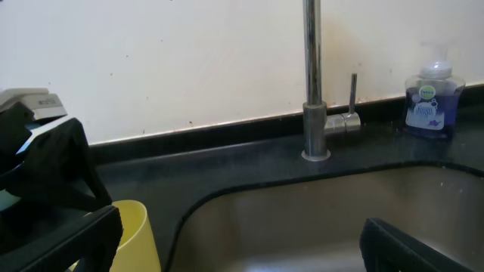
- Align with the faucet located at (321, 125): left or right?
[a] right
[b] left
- [a] right
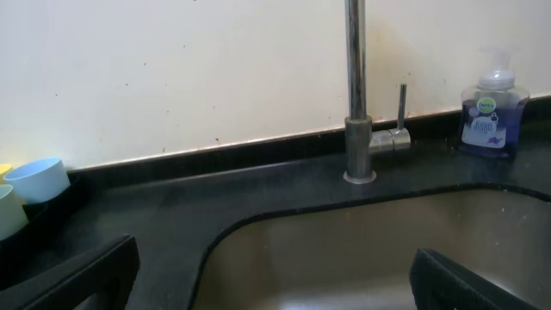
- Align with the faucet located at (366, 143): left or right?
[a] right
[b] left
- [a] right
